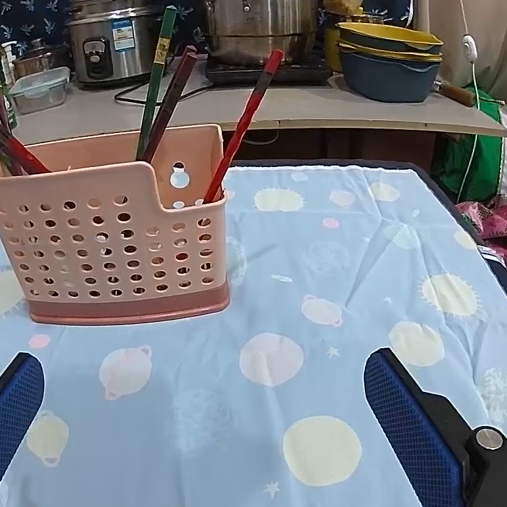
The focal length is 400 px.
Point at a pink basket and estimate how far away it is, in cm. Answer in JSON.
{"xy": [107, 238], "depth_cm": 28.7}
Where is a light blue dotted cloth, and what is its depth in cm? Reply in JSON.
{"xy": [207, 482], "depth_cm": 22.0}
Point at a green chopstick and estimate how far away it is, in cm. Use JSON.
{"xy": [171, 12], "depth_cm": 21.7}
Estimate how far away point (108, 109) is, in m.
0.78
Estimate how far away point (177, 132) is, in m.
0.31
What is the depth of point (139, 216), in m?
0.28
